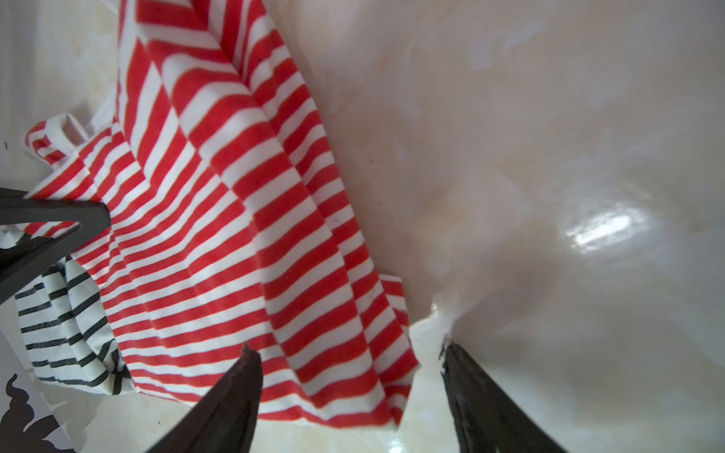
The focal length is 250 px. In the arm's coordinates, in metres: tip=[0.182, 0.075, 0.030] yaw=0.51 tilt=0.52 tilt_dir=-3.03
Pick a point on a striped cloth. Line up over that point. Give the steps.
Striped cloth: pixel (230, 257)
Spot straight below the gripper: (350, 361)
Offset right in the image ≈ -0.066 m
Offset up in the image ≈ 0.024 m
Image right, in the arm's axes = (cos(yaw), sin(yaw)) = (cos(0.51), sin(0.51)) = (0.873, 0.488)
Image up, in the arm's axes = (-sin(yaw), cos(yaw)) = (-0.488, 0.873)
Move = offset right × image right + offset up × image up = -0.066 × (0.873, 0.488) + 0.024 × (-0.488, 0.873) = (-0.069, -0.011) m
Target = tip + move = (0.182, 0.075) + (-0.069, -0.011) = (0.113, 0.064) m
Distance to move = √((-0.069)² + (-0.011)²) = 0.070 m
Lined up to begin with (within 0.02 m)? 0.070 ≥ 0.02, so no
